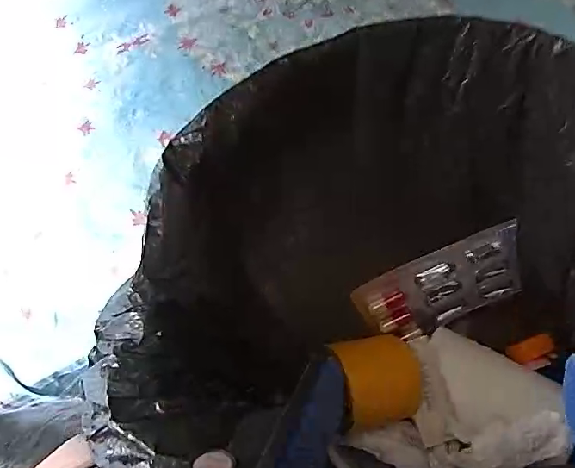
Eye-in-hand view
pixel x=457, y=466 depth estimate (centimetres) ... 23.1
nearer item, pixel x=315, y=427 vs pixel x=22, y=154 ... pixel x=315, y=427
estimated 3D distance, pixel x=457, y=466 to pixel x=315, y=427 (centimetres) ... 16.6
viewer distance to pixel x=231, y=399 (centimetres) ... 15.8
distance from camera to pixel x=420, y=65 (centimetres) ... 19.3
